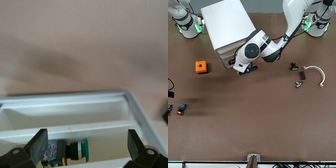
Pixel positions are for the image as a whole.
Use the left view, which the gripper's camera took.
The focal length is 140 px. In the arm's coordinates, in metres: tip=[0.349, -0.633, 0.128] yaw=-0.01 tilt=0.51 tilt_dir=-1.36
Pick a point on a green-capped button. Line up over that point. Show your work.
Green-capped button: at (67, 151)
Where the gripper would land: (82, 79)
Offset right in the image ~ -0.035 m
Offset up in the image ~ -0.073 m
Image right, in the arm's axes = (cos(yaw), sin(yaw)) = (cos(-0.01), sin(-0.01)) = (1.000, -0.010)
Image up, in the arm's axes = (-sin(yaw), cos(yaw)) = (0.010, 1.000)
Move = offset right * image right + offset up * image up = -0.035 * (1.000, -0.010) + (-0.073) * (0.010, 1.000) = (-0.036, -0.073) m
Goal = tip + move = (0.349, -0.633) + (-0.036, -0.073) = (0.313, -0.706) m
Distance to move = sqrt((-0.036)**2 + (-0.073)**2) = 0.081 m
Lined up before the move (within 0.02 m)? 0.081 >= 0.02, so no
